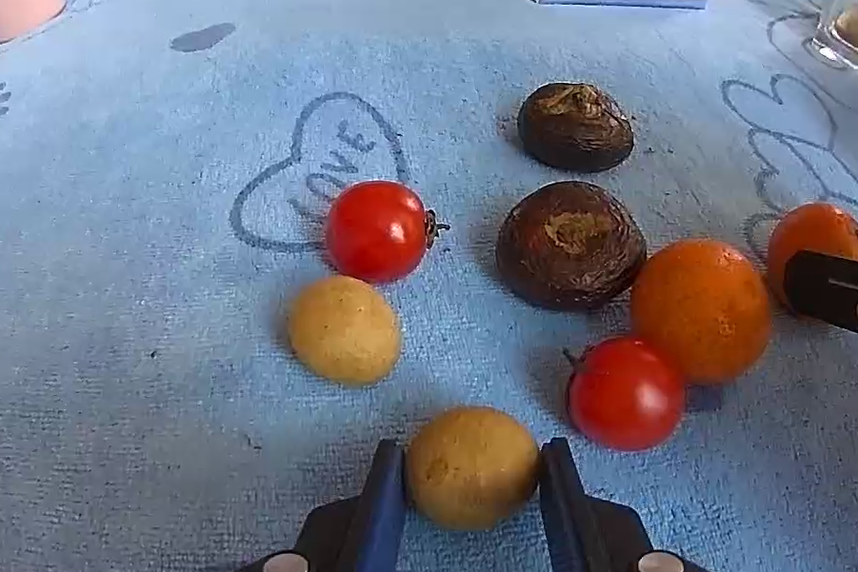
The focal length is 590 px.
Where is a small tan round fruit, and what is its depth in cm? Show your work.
Location: (469, 467)
Opposite edges: (472, 406), (472, 529)
Apparent span = 529 − 406 = 123 px
True span ≈ 2.5 cm
Distance from the camera = focal length × true span ÷ apparent span = 590 × 2.5 ÷ 123 = 12.0 cm
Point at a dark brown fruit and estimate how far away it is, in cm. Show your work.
Location: (570, 244)
Opposite edges: (511, 289), (625, 208)
Apparent span = √((625 − 511)² + (289 − 208)²) = 140 px
True span ≈ 4.0 cm
Distance from the camera = focal length × true span ÷ apparent span = 590 × 4.0 ÷ 140 = 16.9 cm
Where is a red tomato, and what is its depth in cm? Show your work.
Location: (623, 390)
Opposite edges: (590, 438), (660, 354)
Apparent span = √((660 − 590)² + (438 − 354)²) = 109 px
True span ≈ 2.5 cm
Distance from the camera = focal length × true span ÷ apparent span = 590 × 2.5 ÷ 109 = 13.5 cm
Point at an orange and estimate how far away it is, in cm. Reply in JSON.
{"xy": [697, 300], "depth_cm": 13.4}
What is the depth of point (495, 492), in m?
0.109
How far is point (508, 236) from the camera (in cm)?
16.0
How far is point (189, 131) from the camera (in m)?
0.197
